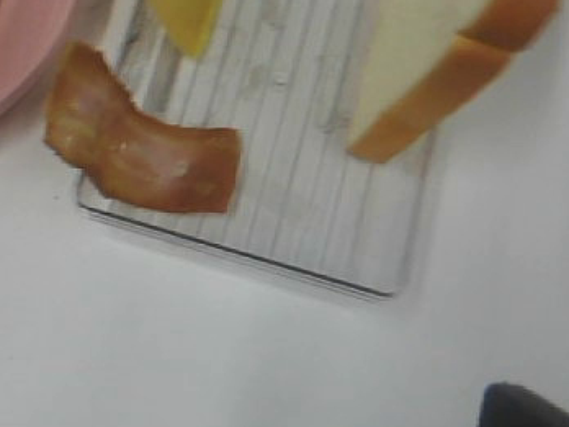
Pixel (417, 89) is 7.7 centimetres above the tabletop.
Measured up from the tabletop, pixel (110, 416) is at 0.0 centimetres.
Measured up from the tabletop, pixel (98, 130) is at 5.7 centimetres.
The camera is 35.0 centimetres above the tabletop.
